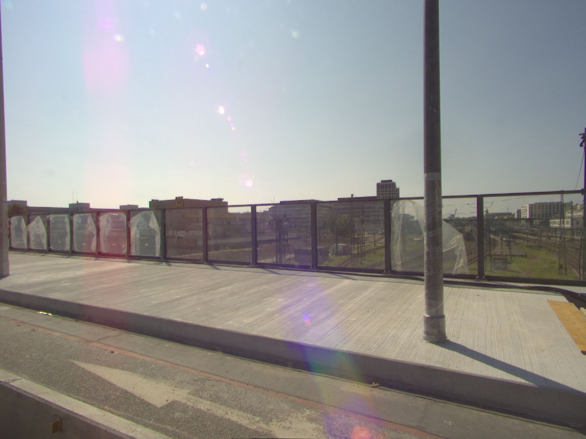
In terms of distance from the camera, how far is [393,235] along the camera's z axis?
8.96m

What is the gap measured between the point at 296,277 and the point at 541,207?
5320 millimetres

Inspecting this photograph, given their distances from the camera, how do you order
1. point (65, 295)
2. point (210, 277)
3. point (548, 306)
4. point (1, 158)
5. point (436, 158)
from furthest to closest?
point (1, 158), point (210, 277), point (65, 295), point (548, 306), point (436, 158)

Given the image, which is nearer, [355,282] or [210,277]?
[355,282]

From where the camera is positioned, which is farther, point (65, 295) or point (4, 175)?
point (4, 175)

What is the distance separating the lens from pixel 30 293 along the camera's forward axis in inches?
285

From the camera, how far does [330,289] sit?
7.30 m

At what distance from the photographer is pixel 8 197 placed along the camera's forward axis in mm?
9716

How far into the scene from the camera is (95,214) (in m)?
14.8

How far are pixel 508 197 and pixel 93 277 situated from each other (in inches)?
392

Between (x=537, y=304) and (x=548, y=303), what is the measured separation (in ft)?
0.80

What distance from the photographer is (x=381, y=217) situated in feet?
29.7

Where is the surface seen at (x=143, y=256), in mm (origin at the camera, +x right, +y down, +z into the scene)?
(-5719, 1380, 13426)

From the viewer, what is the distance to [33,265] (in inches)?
451

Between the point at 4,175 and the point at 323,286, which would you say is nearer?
the point at 323,286

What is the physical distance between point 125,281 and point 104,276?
120cm

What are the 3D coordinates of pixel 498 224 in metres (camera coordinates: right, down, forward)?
(4.39, 0.10, 7.99)

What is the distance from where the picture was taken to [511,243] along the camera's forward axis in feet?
25.8

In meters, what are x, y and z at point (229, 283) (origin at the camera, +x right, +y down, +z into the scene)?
(-1.43, 1.40, 8.03)

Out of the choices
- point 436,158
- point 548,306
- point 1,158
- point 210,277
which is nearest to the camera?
point 436,158

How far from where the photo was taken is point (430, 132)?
14.0 ft

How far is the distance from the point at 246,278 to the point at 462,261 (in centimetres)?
495

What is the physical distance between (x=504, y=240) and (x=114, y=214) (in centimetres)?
1350
